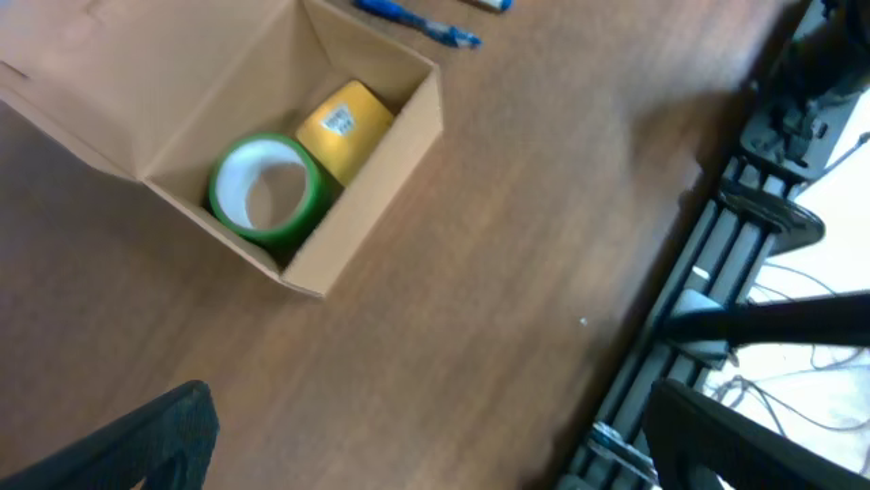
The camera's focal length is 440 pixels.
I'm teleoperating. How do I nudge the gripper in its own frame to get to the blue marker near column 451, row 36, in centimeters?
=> Right: 1.6 cm, up: 6.7 cm, forward: 40.5 cm
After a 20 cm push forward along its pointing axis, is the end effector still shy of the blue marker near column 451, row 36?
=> Yep
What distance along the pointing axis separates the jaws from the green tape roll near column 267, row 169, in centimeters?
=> 33.1 cm
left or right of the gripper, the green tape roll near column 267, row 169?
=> Left
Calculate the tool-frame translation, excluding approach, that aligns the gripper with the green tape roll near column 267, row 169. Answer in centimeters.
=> Left: 15.8 cm, down: 4.6 cm
